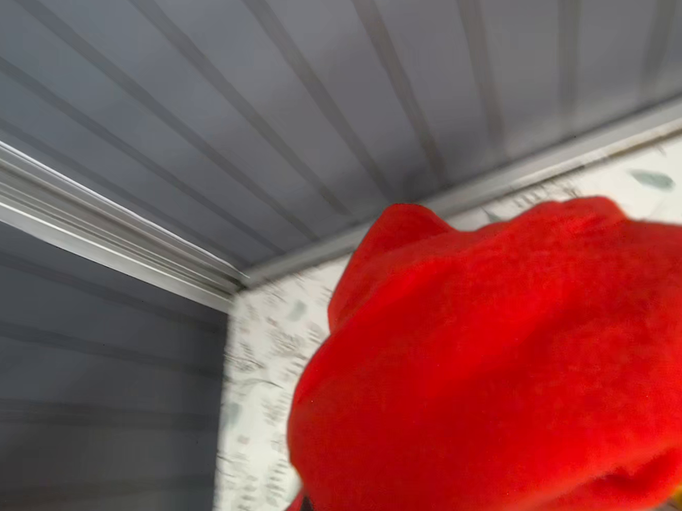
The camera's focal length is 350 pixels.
Estimate the camera's range to the point at (90, 150).
a: 0.573 metres
b: 0.167 metres
c: 0.309 metres
-> c
Estimate depth: the point at (324, 69).
a: 0.389 metres
b: 0.262 metres
-> b
Which sits closer to the camera, the point at (66, 230) or the point at (326, 98), in this frame?
a: the point at (66, 230)
b: the point at (326, 98)
-> b
What's the depth to the point at (676, 154)?
a: 0.268 metres
b: 0.574 metres
-> a
